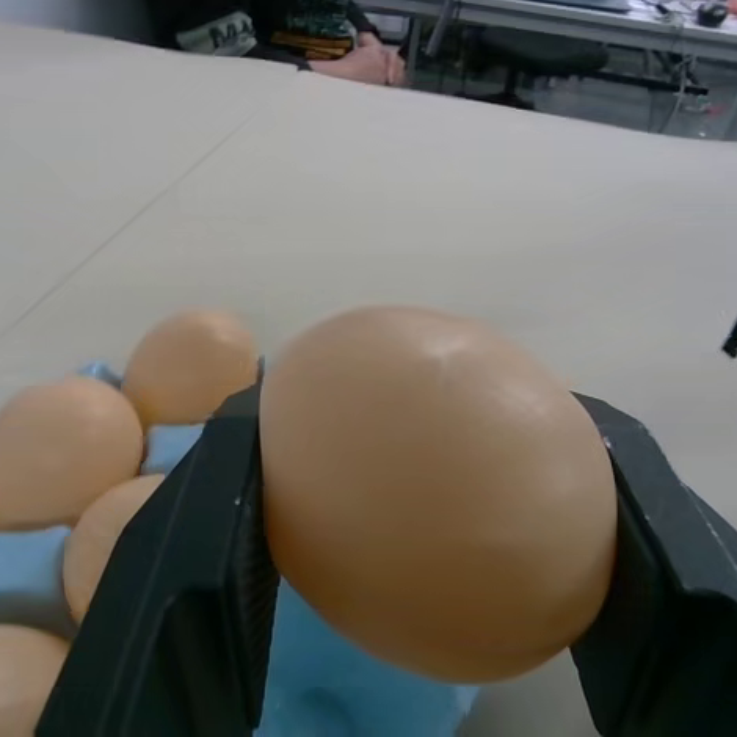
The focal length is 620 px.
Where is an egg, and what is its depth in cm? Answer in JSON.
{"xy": [439, 493], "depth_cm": 6.4}
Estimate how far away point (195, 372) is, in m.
0.182
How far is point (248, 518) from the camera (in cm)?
6.5
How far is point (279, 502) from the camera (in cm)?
7.1
